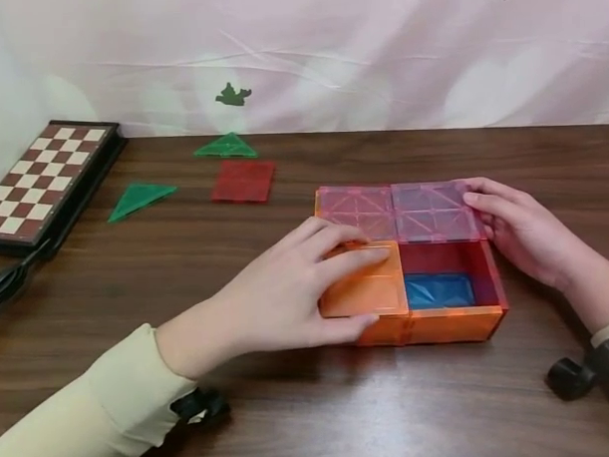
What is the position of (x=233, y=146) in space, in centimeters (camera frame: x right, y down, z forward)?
(-10.2, -13.2, 65.2)

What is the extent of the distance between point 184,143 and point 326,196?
31.5 cm

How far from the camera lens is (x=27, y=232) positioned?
0.552 meters

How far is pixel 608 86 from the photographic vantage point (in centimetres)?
55.7

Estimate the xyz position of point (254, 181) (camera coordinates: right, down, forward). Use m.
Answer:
(-0.066, -0.069, 0.606)

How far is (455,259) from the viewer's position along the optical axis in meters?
0.505

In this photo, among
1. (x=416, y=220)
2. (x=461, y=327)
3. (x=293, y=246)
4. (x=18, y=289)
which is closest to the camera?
(x=293, y=246)

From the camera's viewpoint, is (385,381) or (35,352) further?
(35,352)

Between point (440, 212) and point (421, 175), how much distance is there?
0.460ft

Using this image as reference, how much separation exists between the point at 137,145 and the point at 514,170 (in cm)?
54.1

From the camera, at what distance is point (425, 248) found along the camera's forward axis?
20.78 inches

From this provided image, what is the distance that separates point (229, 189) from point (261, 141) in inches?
4.46

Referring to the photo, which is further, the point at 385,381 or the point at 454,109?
the point at 454,109

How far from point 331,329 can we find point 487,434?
7.03 inches

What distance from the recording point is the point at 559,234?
0.425 meters

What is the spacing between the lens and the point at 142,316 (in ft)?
1.719

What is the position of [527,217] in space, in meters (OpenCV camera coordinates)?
(0.206, -0.013, 0.436)

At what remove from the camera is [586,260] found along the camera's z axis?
42.0cm

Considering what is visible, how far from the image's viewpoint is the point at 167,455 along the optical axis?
1.421ft

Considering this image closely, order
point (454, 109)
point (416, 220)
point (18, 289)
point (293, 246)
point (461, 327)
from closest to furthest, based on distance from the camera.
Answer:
point (293, 246), point (461, 327), point (416, 220), point (18, 289), point (454, 109)

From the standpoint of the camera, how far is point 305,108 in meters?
0.609

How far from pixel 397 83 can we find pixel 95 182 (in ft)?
1.432

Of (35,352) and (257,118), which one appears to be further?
(257,118)
